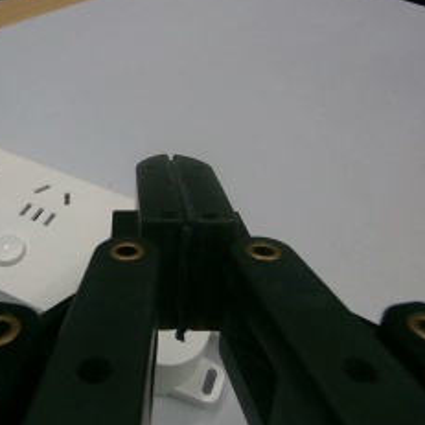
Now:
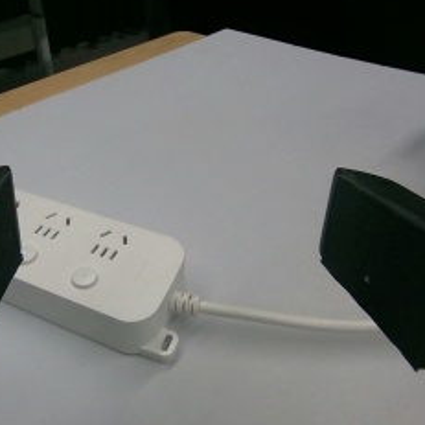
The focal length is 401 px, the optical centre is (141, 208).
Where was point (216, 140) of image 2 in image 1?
[243, 88]
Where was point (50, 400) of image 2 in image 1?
out of view
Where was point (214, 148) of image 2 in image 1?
[242, 98]
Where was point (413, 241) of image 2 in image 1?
on the gripper
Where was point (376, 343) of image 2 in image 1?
out of view
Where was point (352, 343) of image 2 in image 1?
out of view
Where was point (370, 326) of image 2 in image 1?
out of view
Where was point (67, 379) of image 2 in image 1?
out of view
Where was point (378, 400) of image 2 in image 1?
out of view
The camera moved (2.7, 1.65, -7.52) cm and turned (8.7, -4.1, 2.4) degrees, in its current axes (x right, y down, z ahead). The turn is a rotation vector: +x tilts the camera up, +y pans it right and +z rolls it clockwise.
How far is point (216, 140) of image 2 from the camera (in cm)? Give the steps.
Match in image 1: (243, 88)
Lens distortion: small
Without the rotation = (243, 88) rotated by (-8.7, 4.1, -2.4) degrees = (266, 146)
Parallax in x = 266 - 216 = 50 px
Pixels from centre = 266 - 141 = 125 px
Depth = (focal length · move right - pixels from centre · move ahead) / parallax = (401 · 2.7 - 125 · (-7.52)) / 50 = (1082.7 - (-940)) / 50 = 2022.7 / 50 = 40.5 cm
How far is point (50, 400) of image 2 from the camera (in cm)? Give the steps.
Match in image 1: out of view, so can't triangulate
Depth by eye ≈ 20.5 cm
